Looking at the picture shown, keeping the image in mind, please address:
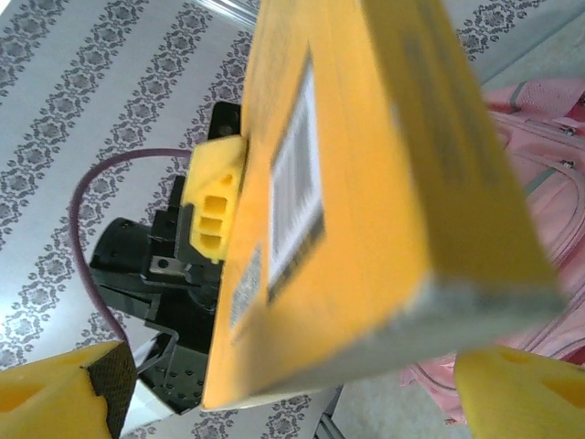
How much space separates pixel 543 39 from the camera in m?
0.576

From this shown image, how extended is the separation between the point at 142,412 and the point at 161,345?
60mm

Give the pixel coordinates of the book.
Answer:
[366,183]

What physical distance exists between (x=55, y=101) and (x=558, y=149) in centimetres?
84.7

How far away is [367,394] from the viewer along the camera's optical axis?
1.998ft

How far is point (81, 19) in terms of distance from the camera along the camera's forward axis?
2.468 feet

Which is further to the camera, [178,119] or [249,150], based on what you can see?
[178,119]

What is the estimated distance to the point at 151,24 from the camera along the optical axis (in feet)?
2.557

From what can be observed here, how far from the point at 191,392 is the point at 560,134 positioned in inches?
16.22

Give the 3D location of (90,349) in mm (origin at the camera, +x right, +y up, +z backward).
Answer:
(-49, -30, -86)

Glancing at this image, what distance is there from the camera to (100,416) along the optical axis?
0.079 meters

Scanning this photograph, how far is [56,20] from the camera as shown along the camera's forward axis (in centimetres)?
74.3

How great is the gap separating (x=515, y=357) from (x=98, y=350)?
9.6 centimetres

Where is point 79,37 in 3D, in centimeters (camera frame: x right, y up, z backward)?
(-44.7, 39.2, -74.8)

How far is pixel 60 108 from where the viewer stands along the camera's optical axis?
723 mm

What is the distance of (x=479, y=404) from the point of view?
0.271 feet

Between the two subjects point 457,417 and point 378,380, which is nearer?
point 457,417
